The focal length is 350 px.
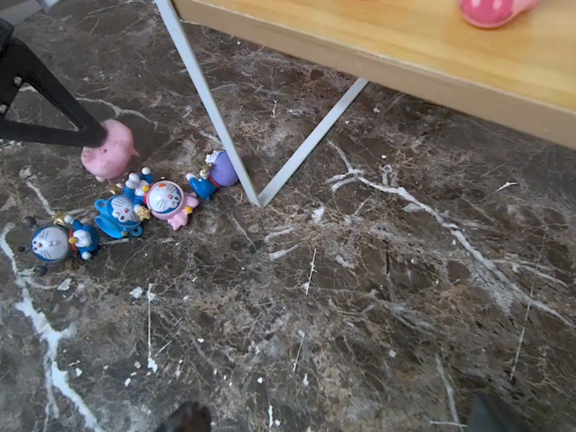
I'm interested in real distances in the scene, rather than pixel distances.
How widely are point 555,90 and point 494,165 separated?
0.20 meters

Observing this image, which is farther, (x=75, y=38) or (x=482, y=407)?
(x=75, y=38)

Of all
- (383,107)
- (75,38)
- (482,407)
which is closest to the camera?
(482,407)

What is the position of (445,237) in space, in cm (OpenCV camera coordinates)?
(11.9, 1.5, 24.4)

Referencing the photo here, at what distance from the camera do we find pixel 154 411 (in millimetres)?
235

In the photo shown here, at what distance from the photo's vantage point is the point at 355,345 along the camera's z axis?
22.2 centimetres

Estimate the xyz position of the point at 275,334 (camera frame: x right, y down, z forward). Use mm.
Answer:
(-6, 75, 240)

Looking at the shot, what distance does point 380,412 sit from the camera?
19.9 centimetres

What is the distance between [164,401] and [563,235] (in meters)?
0.29

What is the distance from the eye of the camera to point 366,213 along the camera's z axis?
0.889 feet

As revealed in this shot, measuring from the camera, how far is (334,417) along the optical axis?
20.4cm

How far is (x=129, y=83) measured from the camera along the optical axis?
1.443ft

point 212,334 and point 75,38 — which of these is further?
point 75,38

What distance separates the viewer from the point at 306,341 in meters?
0.23

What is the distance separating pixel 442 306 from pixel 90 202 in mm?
316

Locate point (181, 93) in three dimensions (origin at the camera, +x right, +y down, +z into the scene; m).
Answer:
(-0.113, -0.126, 0.408)

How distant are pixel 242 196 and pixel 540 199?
24.1cm

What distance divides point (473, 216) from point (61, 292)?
0.33 meters

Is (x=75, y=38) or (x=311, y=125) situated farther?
(x=75, y=38)

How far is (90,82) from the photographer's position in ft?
1.50

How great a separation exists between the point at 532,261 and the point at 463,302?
0.06 metres

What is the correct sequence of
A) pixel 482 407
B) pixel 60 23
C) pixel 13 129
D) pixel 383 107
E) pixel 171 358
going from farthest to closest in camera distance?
1. pixel 60 23
2. pixel 383 107
3. pixel 13 129
4. pixel 171 358
5. pixel 482 407

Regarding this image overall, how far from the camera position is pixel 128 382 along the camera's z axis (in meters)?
0.25
